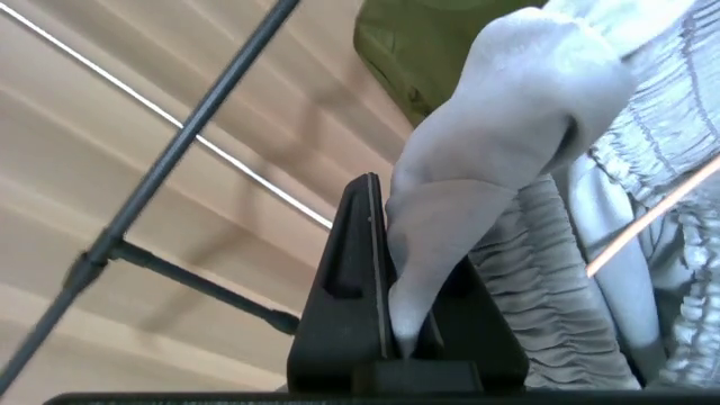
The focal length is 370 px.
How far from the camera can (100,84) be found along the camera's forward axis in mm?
588

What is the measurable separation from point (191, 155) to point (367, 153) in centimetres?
36.9

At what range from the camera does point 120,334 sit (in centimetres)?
75.4

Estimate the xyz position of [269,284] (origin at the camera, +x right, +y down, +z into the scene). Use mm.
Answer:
(-210, 191, 871)

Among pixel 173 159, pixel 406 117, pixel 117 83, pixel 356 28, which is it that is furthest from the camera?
pixel 406 117

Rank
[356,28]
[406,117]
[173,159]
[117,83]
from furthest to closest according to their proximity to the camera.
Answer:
1. [406,117]
2. [356,28]
3. [117,83]
4. [173,159]

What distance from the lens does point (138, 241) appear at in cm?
69.7

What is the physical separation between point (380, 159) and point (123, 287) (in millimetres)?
598

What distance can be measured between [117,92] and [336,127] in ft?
1.312

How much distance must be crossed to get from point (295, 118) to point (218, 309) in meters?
0.468

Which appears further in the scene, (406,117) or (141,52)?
(406,117)

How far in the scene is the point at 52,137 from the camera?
2.011 ft

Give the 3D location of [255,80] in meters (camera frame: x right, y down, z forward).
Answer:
(-0.196, -0.234, 0.707)

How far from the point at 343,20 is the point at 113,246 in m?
0.580

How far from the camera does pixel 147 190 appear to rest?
458 millimetres

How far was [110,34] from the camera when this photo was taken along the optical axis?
1.913ft

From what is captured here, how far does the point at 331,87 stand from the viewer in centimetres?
79.4

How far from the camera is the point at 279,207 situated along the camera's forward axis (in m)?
0.805

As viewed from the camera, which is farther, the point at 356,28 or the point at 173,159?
the point at 356,28

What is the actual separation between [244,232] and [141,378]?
0.405 meters

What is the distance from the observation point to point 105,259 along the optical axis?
17.89 inches

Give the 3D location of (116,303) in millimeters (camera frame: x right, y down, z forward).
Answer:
(-477, 198, 722)
